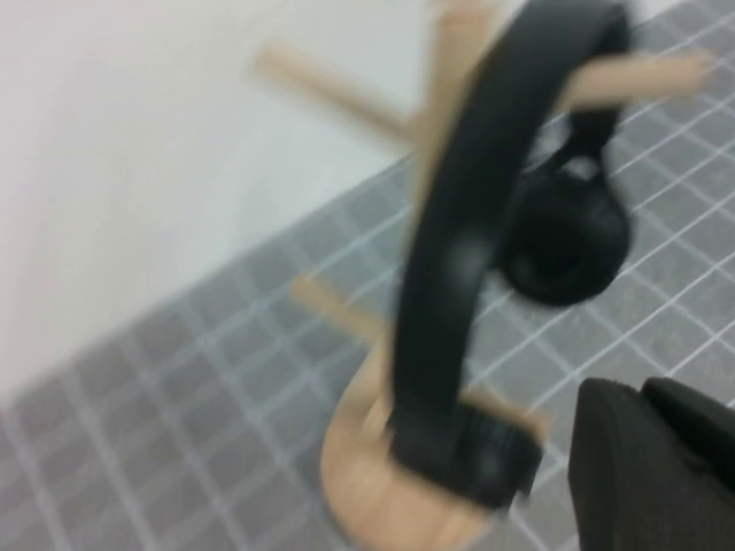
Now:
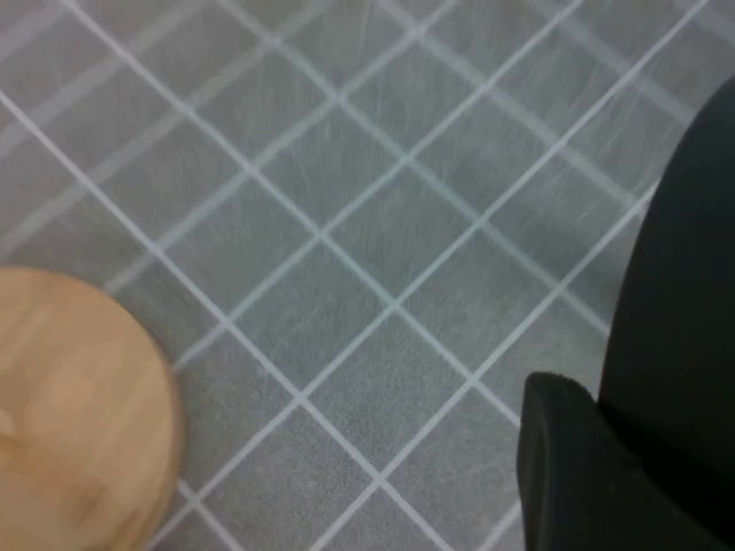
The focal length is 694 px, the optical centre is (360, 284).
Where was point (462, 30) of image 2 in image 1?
[659, 272]
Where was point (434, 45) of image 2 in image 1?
[642, 280]
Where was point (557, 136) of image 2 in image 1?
[719, 330]
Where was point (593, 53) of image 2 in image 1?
out of view
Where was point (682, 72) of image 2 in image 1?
out of view
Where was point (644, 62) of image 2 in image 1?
out of view
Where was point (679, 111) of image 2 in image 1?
out of view
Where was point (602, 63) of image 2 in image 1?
out of view
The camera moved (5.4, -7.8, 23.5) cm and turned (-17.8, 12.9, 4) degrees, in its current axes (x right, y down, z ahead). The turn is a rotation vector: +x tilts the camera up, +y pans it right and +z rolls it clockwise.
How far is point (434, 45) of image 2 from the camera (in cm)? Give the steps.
Match in image 1: (642, 280)
Lens distortion: small
Corrected for the turn = (642, 280) rotated by (17.8, -12.9, -4) degrees = (473, 49)
Parallax in x = 473 - 434 = 39 px
Pixels from centre = 473 - 360 = 113 px
Depth = (focal length × move right - pixels from centre × move ahead) / parallax = (694 × 5.4 - 113 × 23.5) / 39 = (3747.6 - 2655.5) / 39 = 1092.1 / 39 = 28.0 cm
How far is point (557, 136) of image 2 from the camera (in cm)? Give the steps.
Match in image 1: (719, 330)
Lens distortion: small
Corrected for the turn = (719, 330) rotated by (17.8, -12.9, -4) degrees = (541, 97)
Parallax in y = 97 - 136 = -39 px
Pixels from centre = 97 - 284 = -187 px
Depth = (focal length × move down - pixels from centre × move ahead) / parallax = (694 × (-7.8) - (-187) × 23.5) / (-39) = (-5413.2 - (-4394.5)) / (-39) = -1018.7 / (-39) = 26.1 cm
